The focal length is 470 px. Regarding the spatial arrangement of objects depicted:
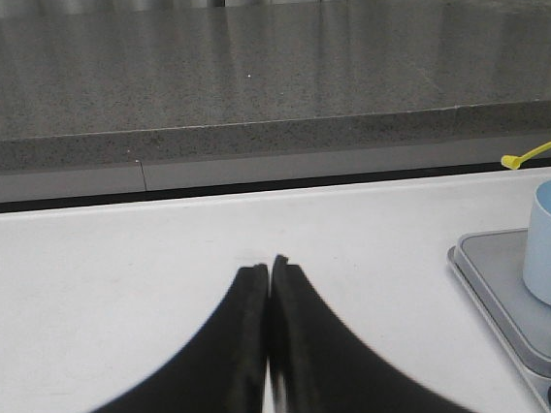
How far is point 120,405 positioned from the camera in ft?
0.207

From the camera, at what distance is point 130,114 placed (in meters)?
0.567

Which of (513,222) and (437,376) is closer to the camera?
(437,376)

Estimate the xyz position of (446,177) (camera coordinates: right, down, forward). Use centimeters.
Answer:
(21.7, -3.7, 60.9)

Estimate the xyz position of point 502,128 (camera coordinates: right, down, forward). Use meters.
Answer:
(0.272, -0.094, 0.576)

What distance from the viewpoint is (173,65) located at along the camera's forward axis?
0.718 metres

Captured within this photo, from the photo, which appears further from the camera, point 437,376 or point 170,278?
point 170,278

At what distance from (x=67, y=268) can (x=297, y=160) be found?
282 mm

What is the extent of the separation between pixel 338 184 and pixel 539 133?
25.6 cm

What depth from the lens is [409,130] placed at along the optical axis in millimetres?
563

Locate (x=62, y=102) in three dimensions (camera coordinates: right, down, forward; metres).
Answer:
(-0.273, -0.134, 0.605)

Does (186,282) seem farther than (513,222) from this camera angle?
No

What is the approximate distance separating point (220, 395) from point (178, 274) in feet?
1.375

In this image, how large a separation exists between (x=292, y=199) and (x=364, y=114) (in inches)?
5.13

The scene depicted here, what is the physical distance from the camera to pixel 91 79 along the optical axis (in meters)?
0.671

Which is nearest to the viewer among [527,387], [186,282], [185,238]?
[527,387]

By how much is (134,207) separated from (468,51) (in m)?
0.539

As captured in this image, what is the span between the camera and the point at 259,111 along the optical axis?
0.566m

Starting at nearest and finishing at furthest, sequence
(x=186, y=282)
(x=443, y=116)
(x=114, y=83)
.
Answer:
(x=186, y=282), (x=443, y=116), (x=114, y=83)

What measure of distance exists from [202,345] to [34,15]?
117.9cm

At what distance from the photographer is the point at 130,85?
0.648 m

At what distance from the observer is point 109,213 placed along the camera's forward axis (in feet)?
1.845

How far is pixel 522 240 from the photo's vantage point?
0.443m
